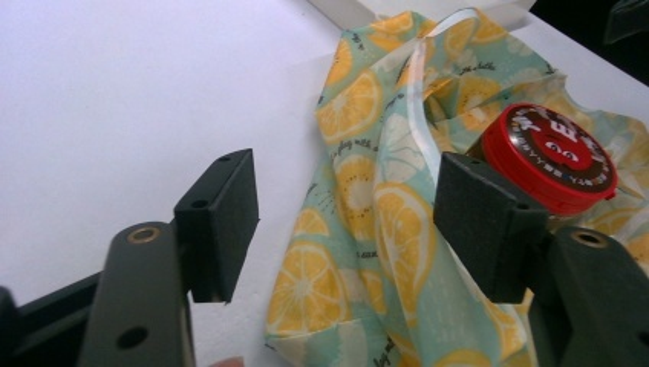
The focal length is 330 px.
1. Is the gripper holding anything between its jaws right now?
The jaws are open and don't appear to be gripping anything, though they are right over some fabric.
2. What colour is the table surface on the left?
The surface on the left is white.
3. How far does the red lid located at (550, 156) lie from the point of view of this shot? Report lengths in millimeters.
159 mm
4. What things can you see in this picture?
I can see a fruit-patterned cloth or bag, a round container with a face on its lid, a pale surface, part of a white box-like object at the top, and the dark gripper jaws.
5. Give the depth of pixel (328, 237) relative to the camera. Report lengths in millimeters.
172 mm
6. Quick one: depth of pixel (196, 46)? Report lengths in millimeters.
265 mm
